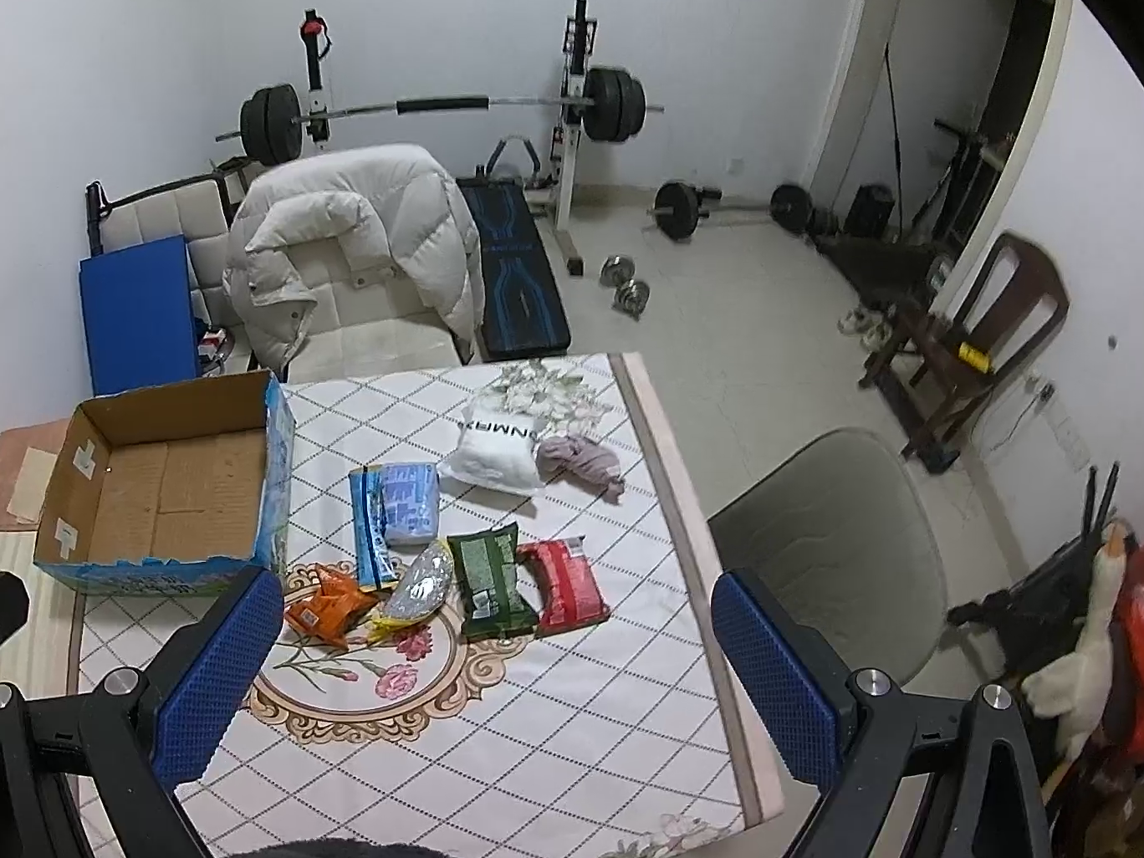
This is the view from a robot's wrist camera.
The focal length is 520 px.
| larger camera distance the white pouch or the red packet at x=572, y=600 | The white pouch. |
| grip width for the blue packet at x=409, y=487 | 6.5cm. |
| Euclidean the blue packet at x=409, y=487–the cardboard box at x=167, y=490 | 35.3cm. |
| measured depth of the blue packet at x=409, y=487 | 59.7cm. |
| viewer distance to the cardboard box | 60.3cm. |
